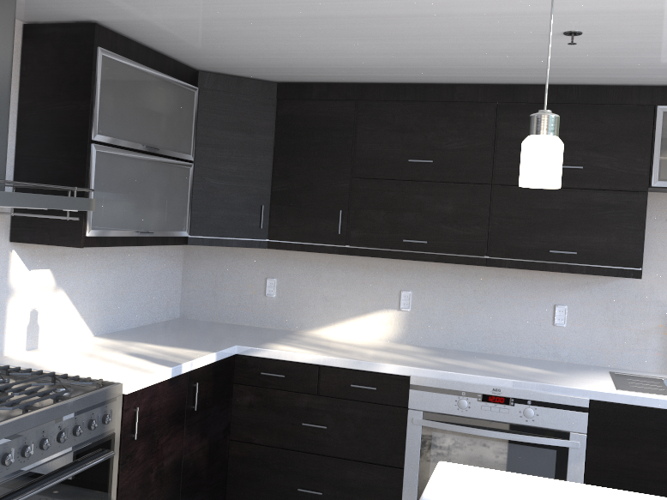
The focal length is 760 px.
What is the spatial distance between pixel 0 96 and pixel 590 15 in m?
2.03

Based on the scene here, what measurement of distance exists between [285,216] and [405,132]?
2.58 feet

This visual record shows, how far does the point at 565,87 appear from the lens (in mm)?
3699

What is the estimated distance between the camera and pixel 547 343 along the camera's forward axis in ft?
13.3

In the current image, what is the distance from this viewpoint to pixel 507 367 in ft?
12.4

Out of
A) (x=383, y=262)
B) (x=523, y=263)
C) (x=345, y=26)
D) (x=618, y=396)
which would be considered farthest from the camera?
(x=383, y=262)

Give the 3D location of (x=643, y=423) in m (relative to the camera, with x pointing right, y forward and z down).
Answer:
(1.33, 3.32, 0.74)

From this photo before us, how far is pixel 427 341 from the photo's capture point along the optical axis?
4.24 metres

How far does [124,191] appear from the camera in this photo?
10.8 ft

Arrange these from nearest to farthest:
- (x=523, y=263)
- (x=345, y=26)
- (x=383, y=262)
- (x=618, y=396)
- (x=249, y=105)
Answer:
(x=345, y=26) < (x=618, y=396) < (x=523, y=263) < (x=249, y=105) < (x=383, y=262)

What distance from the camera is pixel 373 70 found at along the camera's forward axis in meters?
3.67

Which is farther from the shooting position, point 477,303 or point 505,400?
point 477,303

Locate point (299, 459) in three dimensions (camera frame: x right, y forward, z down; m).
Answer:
(-0.17, 3.75, 1.03)

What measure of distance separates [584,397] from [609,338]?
0.72 metres

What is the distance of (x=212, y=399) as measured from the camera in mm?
3618

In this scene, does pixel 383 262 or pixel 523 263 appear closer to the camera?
pixel 523 263

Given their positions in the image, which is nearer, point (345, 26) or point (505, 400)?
point (345, 26)

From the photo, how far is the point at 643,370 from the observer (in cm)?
394

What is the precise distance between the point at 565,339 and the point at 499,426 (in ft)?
2.68

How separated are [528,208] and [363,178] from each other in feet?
2.78

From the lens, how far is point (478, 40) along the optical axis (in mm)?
2965

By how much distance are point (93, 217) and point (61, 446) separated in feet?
3.23

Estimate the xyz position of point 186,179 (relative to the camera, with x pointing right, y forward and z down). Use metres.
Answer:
(-0.75, 3.85, -0.36)
